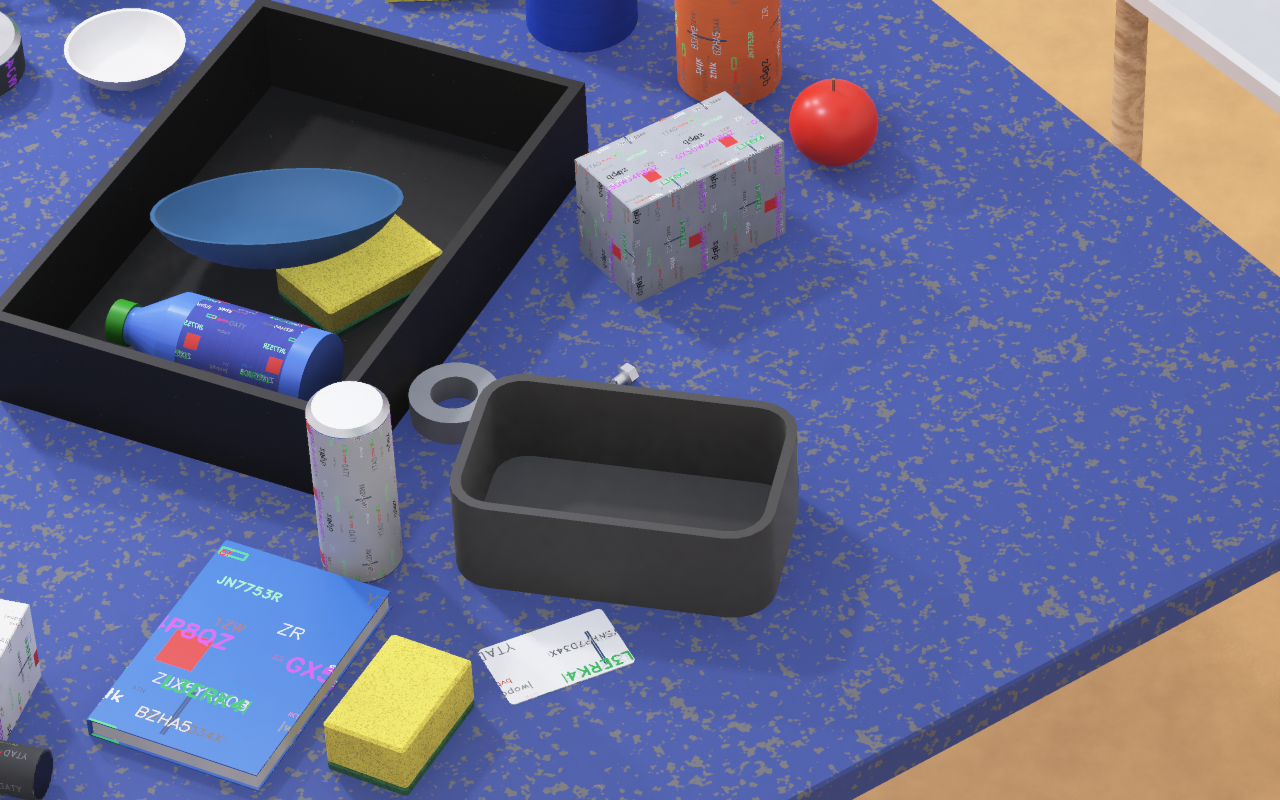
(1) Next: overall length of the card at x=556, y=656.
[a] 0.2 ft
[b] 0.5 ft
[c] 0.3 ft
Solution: [c] 0.3 ft
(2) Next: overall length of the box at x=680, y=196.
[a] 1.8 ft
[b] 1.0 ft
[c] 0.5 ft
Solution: [c] 0.5 ft
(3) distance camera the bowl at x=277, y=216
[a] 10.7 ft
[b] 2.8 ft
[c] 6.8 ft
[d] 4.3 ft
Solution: [a] 10.7 ft
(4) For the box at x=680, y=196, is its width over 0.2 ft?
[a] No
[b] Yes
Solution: [b] Yes
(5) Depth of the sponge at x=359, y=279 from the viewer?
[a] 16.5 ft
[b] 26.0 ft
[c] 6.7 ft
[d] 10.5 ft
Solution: [d] 10.5 ft
